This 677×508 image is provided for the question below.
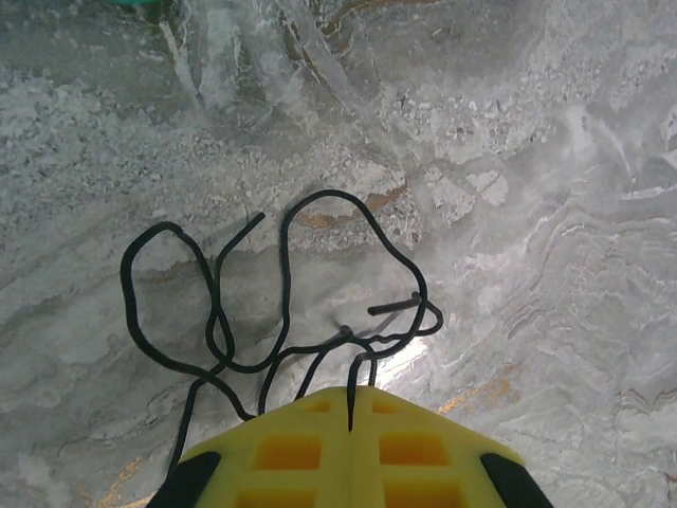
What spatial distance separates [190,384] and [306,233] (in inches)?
2.02

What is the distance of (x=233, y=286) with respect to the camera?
0.113m

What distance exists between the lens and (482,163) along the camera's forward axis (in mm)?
140

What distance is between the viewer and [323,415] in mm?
77

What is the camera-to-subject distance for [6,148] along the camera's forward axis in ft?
0.309

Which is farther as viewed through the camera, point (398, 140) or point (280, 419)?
point (398, 140)

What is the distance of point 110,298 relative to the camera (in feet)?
0.336

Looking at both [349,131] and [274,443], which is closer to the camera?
[274,443]

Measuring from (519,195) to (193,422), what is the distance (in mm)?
127

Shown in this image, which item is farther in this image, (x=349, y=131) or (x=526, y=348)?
(x=526, y=348)

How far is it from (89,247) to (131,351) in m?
0.028

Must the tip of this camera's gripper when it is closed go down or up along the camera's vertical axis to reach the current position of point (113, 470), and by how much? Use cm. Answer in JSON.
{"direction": "down", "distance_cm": 2.0}

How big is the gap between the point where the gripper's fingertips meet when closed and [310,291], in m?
0.038

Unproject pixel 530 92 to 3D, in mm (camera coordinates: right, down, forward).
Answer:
(66, -57, 146)

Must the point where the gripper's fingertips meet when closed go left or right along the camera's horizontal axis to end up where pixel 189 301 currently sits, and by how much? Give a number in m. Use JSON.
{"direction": "left", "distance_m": 0.042}

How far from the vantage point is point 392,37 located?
0.127 metres

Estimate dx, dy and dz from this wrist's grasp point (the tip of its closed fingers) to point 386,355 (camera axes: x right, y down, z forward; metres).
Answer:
(0.012, -0.004, 0.037)

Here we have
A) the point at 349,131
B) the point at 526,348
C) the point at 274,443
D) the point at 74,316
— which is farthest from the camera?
the point at 526,348

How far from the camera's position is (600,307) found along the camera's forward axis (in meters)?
0.161

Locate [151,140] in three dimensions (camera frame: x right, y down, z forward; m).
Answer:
(-0.049, -0.029, 0.105)

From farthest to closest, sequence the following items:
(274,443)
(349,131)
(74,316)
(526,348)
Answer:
(526,348) > (349,131) > (74,316) > (274,443)

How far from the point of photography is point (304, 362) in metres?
0.121

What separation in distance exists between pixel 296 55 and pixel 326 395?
91 mm

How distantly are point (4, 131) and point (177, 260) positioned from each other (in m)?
0.047

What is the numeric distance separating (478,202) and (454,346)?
0.160 feet

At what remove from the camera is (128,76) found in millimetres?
102

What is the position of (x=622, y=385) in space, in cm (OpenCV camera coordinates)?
(11.4, 5.3, 16.7)
